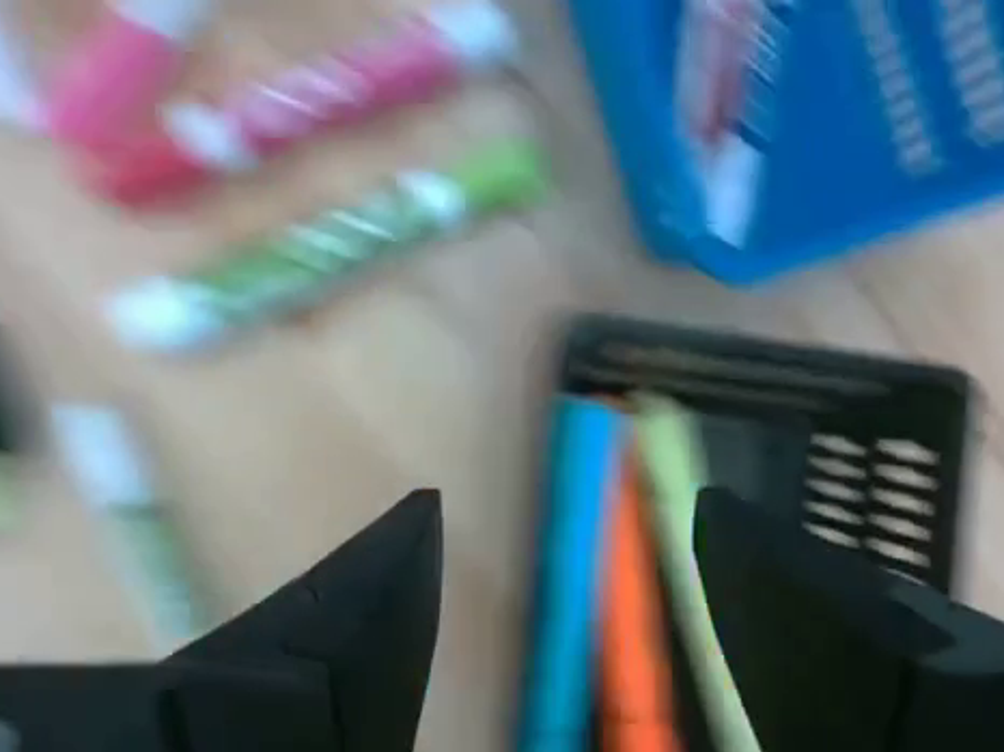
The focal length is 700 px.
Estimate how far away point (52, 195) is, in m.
0.193
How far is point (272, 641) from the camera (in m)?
0.061
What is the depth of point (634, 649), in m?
0.201
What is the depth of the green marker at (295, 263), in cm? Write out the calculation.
Actual size ≈ 12.9 cm
Edge pixels: (121, 337), (540, 161)
Apparent size = √((540 - 121)² + (337 - 161)²) = 454 px
Depth = focal length · actual size / apparent size = 700 · 12.9 / 454 = 19.9 cm
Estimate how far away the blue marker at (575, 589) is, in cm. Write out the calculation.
Actual size ≈ 1.7 cm
Edge pixels: (537, 585), (599, 592)
Apparent size = √((599 - 537)² + (592 - 585)²) = 62 px
Depth = focal length · actual size / apparent size = 700 · 1.7 / 62 = 19.2 cm
